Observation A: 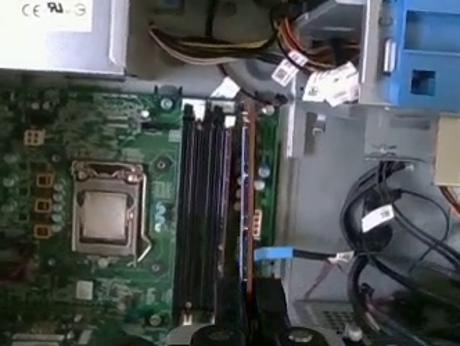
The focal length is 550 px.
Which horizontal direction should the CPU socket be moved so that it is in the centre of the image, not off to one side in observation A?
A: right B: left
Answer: A
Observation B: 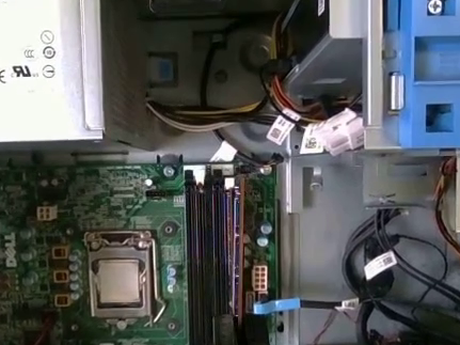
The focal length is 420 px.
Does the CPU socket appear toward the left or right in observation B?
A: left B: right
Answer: A
